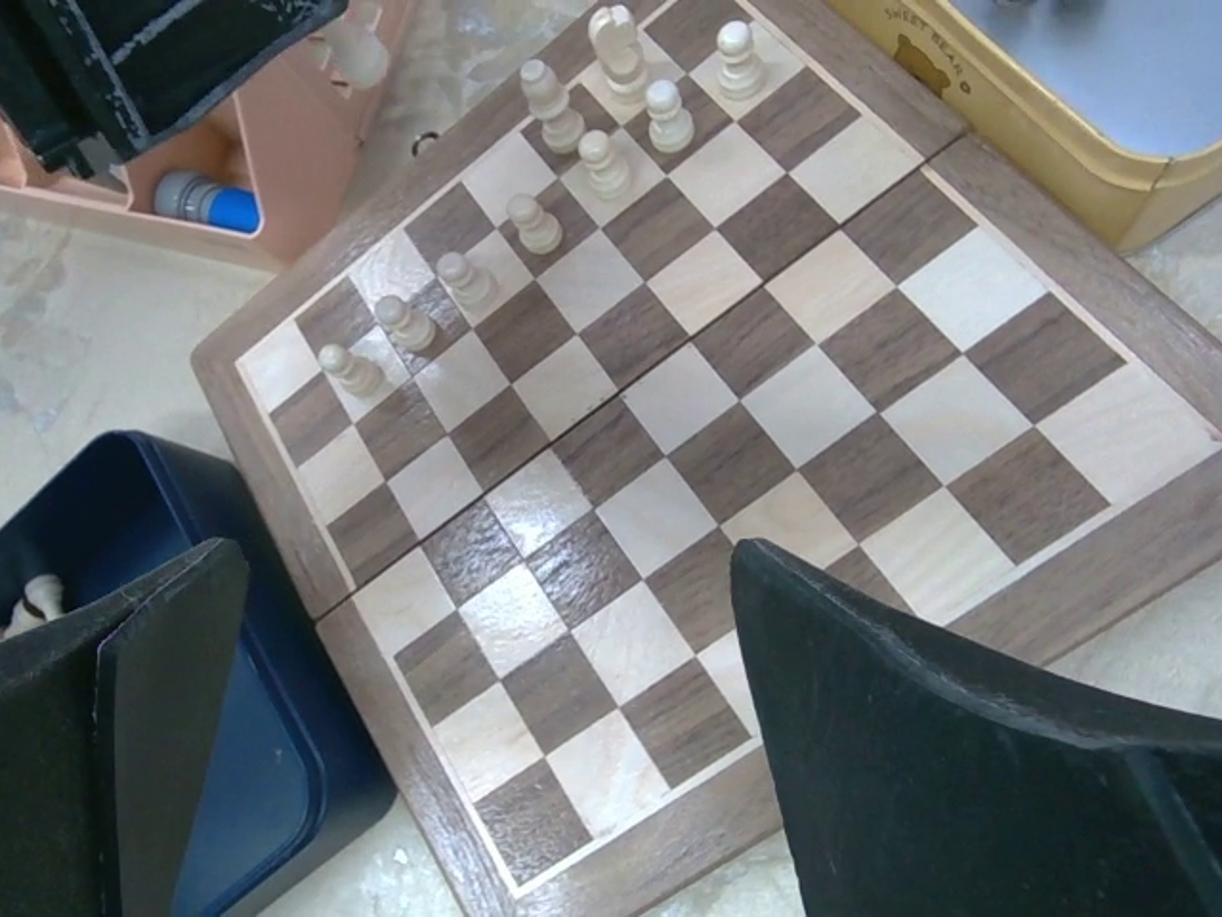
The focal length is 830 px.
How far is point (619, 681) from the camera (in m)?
0.274
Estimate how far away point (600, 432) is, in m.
0.294
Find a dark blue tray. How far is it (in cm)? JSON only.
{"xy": [100, 535], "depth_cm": 39.0}
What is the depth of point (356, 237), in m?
0.354
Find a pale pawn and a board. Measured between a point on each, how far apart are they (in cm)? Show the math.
Pale pawn: pixel (560, 119), depth ≈ 31.0 cm
Board: pixel (825, 354), depth ≈ 27.1 cm
Difference in the image plane ≈ 12.6 cm
Depth difference = 31.0 − 27.1 = 3.9 cm
Straight-line distance = √(difference in the image plane² + depth difference²) = √(12.6² + 3.9²) = 13.2 cm
